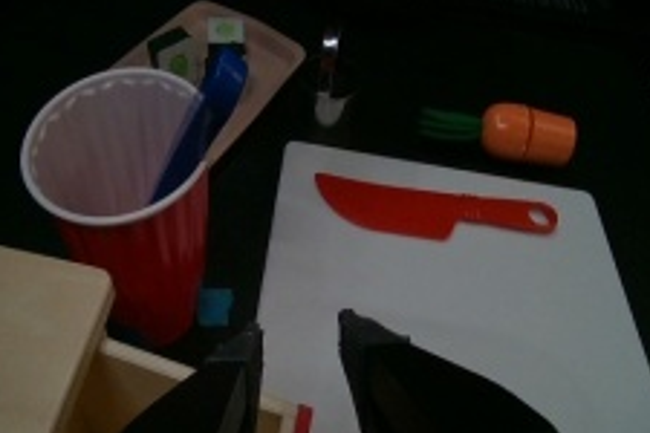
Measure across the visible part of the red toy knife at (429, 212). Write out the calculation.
True span ≈ 16.7 cm
Endpoints: (327, 199), (554, 228)
Span in the image = √((554 - 327)² + (228 - 199)²) = 229 px
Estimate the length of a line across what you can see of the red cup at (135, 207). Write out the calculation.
True span ≈ 7.4 cm
Endpoints: (41, 207), (206, 207)
Span in the image = 206 - 41 = 165 px
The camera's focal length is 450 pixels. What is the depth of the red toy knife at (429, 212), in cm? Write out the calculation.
Depth = focal length · true span / span in the image = 450 · 16.7 / 229 = 32.8 cm
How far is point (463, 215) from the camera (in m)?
0.329
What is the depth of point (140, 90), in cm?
24.9
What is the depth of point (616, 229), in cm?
33.3
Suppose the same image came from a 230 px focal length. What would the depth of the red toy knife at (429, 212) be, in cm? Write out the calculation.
Depth = focal length · true span / span in the image = 230 · 16.7 / 229 = 16.8 cm
